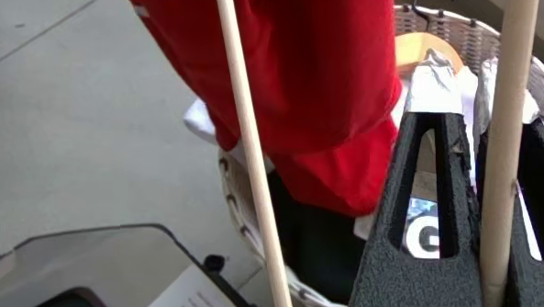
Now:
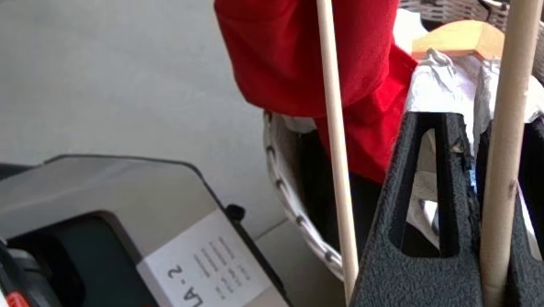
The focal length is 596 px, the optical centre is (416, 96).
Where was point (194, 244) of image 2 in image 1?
[174, 304]
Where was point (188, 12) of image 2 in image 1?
[143, 68]
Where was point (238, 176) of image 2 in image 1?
[213, 226]
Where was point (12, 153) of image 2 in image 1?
out of view
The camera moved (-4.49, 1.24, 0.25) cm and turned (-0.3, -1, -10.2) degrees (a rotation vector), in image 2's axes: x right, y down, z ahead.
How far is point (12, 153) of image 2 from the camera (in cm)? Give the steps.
In image 1: out of view, so can't triangulate
Depth by eye ≈ 92.5 cm
